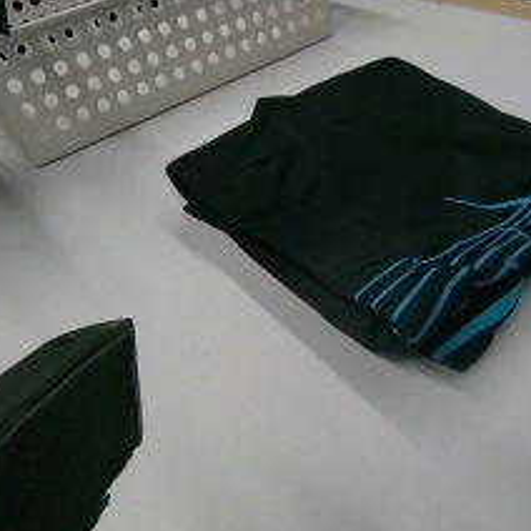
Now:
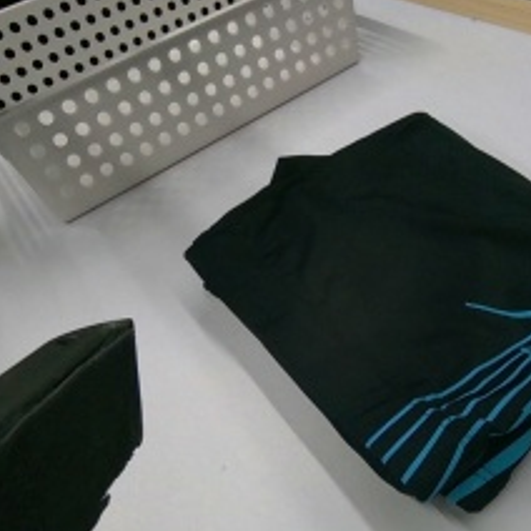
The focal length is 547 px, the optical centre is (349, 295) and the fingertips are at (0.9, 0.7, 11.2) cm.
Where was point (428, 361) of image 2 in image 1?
[412, 239]
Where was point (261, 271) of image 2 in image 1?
[245, 177]
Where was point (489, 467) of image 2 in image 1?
[474, 324]
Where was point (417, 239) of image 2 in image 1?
[394, 151]
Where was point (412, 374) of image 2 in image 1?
[396, 247]
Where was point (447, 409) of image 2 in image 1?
[432, 262]
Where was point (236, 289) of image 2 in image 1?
[221, 192]
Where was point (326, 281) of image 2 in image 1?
[309, 184]
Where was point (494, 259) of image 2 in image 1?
[468, 164]
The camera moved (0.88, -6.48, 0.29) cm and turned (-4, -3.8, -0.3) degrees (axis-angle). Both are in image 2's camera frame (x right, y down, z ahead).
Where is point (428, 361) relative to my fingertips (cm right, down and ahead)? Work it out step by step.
Match in image 1: (412, 239)
Lens distortion: small
Without the rotation = (412, 239) rotated by (4, 3.8, 0.3) degrees = (450, 200)
Shift in y = 200 - 361 = -161 px
Pixels from centre = 200 - 295 = -95 px
Depth = (focal length · move down - pixels from centre · move ahead) / shift = (547 · (-6.48) - (-95) · 0.29) / (-161) = (-3544.56 - (-27.55)) / (-161) = -3517.01 / (-161) = 21.8 cm
Right of the camera = (x - centre x) · depth / focal length = (428 - 349) · 21.8 / 547 = 3.1 cm
Down from the camera = (y - centre y) · depth / focal length = (361 - 295) · 21.8 / 547 = 2.6 cm
From the fingertips = (right, down, depth) - fingertips = (3.1, 2.6, 21.8) - (0.9, 0.7, 11.2) = (2.2, 1.9, 10.6) cm
Would the fingertips close on that exact spot? no
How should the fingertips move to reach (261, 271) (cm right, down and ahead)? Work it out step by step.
Match in image 1: (245, 177)
Lens distortion: small
Without the rotation = (245, 177) rotated by (4, 3.8, 0.3) degrees = (281, 137)
Shift in y = 137 - 271 = -134 px
Pixels from centre = 137 - 295 = -158 px
Depth = (focal length · move down - pixels from centre · move ahead) / shift = (547 · (-6.48) - (-158) · 0.29) / (-134) = (-3544.56 - (-45.82)) / (-134) = -3498.74 / (-134) = 26.1 cm
Right of the camera = (x - centre x) · depth / focal length = (261 - 349) · 26.1 / 547 = -4.2 cm
Down from the camera = (y - centre y) · depth / focal length = (271 - 295) · 26.1 / 547 = -1.1 cm
From the fingertips = (right, down, depth) - fingertips = (-4.2, -1.1, 26.1) - (0.9, 0.7, 11.2) = (-5.1, -1.8, 14.9) cm
Would the fingertips close on that exact spot? no
